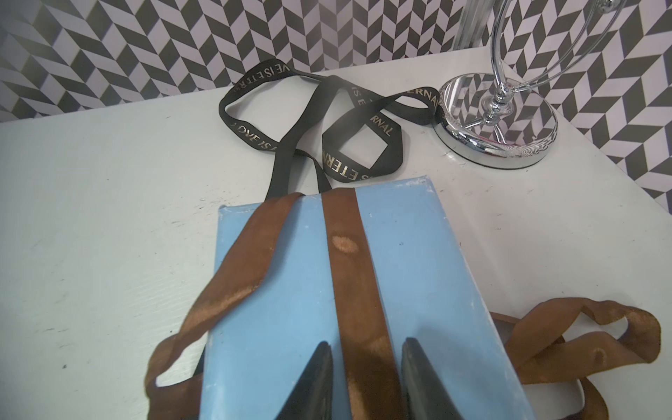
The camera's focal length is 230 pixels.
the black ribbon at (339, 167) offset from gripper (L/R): Left: 16 mm
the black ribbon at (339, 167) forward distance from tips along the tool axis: 188 mm
